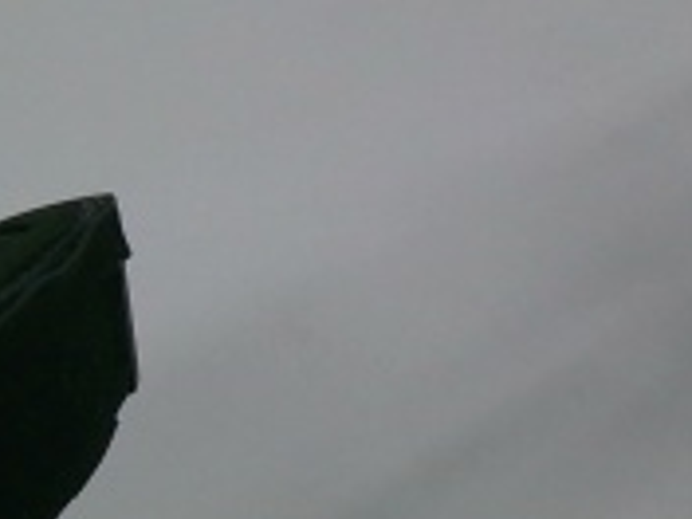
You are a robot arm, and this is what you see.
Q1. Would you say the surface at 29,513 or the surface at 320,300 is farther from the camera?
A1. surface at 320,300

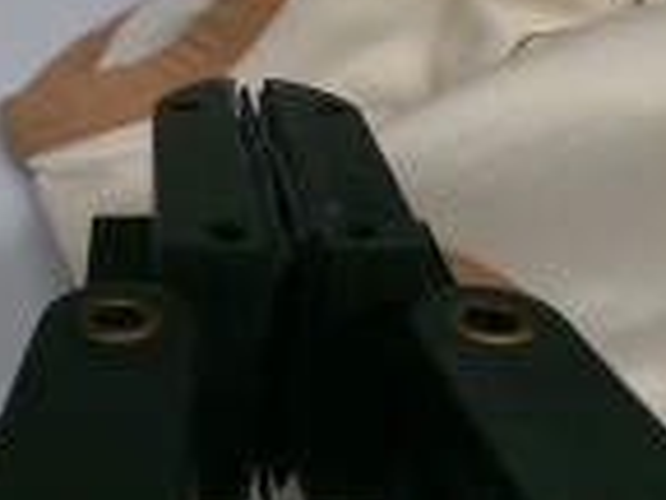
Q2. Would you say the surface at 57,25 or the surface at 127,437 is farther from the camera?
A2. surface at 57,25

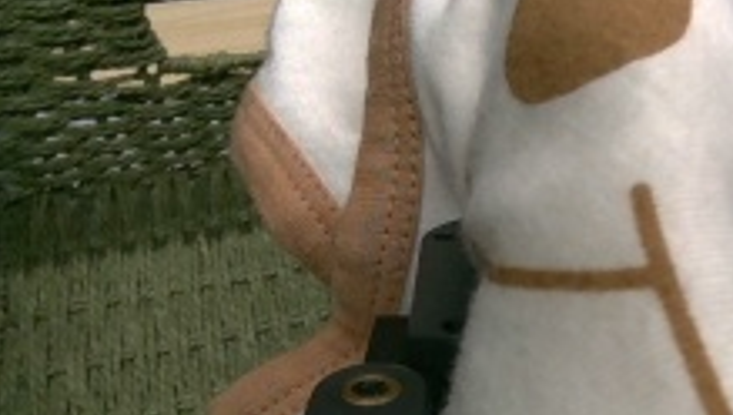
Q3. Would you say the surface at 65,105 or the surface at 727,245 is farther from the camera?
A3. surface at 65,105

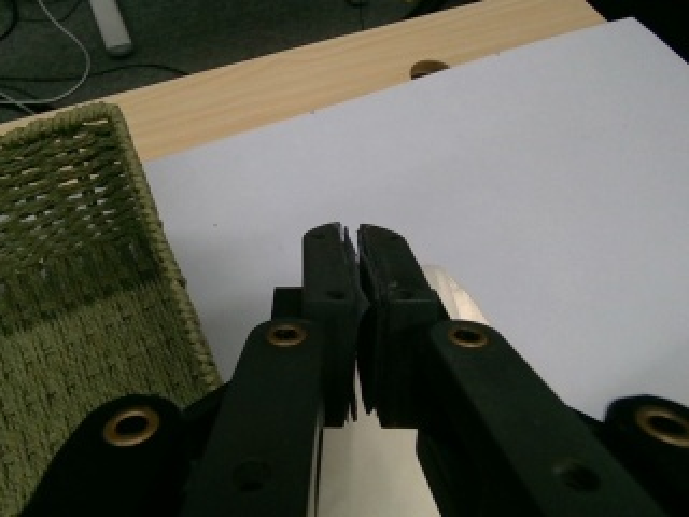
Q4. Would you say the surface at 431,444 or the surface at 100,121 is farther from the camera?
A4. surface at 100,121

